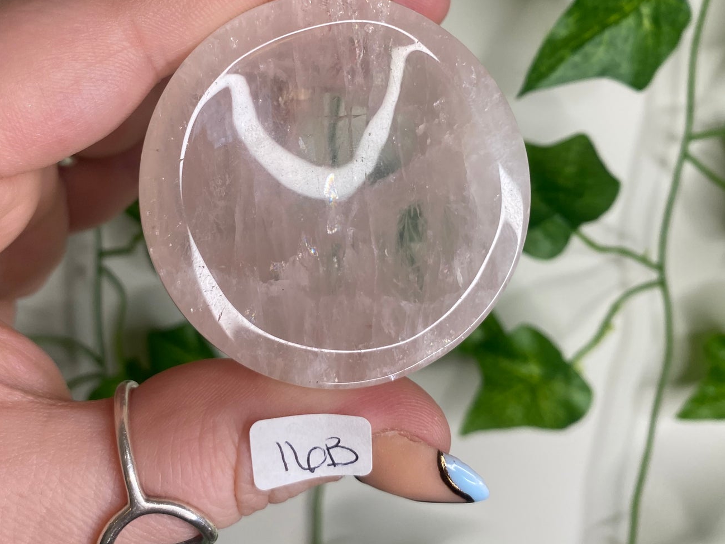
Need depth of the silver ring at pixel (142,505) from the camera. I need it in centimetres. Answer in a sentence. From the viewpoint of this photo, the silver ring at pixel (142,505) is 14.3 cm away.
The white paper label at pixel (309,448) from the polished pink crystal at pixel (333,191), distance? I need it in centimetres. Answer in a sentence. In the real scene, the white paper label at pixel (309,448) and the polished pink crystal at pixel (333,191) are separated by 4.1 cm, point to point.
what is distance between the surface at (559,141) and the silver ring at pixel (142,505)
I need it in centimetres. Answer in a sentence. The actual distance between the surface at (559,141) and the silver ring at pixel (142,505) is close to 12.2 cm.
